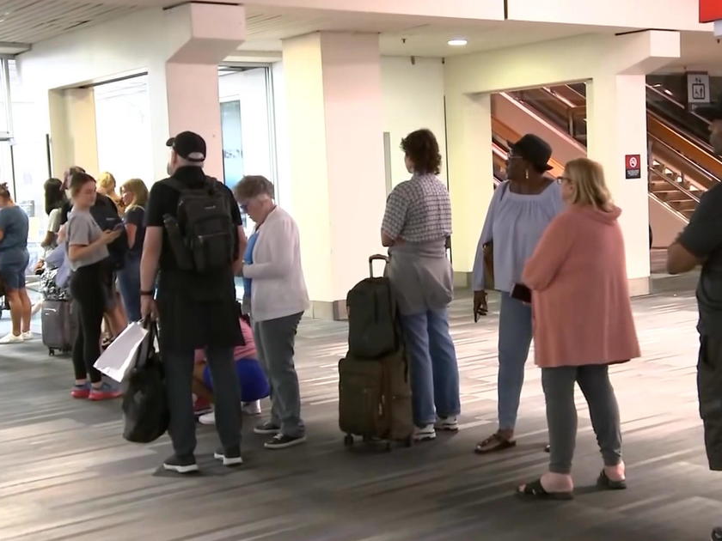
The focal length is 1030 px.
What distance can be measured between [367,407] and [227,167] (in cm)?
806

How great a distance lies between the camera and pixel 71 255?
6.15 meters

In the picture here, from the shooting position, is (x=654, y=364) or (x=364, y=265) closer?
(x=654, y=364)

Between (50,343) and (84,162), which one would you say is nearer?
(50,343)

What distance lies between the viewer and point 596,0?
10.3m

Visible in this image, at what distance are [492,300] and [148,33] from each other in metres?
4.78

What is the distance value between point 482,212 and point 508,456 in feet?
26.1

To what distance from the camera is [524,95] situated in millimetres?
19075

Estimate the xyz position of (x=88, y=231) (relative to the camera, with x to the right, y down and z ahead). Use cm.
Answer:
(-164, -24, 624)

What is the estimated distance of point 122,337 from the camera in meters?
4.77

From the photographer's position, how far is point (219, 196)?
459 cm

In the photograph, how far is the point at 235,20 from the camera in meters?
8.28

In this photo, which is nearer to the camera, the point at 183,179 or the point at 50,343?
the point at 183,179

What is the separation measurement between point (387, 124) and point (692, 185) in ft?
28.0

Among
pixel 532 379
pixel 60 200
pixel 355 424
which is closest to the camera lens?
pixel 355 424

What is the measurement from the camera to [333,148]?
32.7ft

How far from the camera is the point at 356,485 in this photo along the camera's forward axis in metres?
4.46

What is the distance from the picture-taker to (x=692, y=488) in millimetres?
4200

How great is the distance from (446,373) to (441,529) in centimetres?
144

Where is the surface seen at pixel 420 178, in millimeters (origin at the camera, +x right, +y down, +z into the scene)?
(291, -450, 5010)

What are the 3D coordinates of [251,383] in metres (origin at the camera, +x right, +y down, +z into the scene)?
(-0.61, 0.63, 5.79)

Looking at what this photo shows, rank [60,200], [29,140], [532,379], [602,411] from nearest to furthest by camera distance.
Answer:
[602,411]
[532,379]
[60,200]
[29,140]

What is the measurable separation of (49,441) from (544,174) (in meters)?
3.00
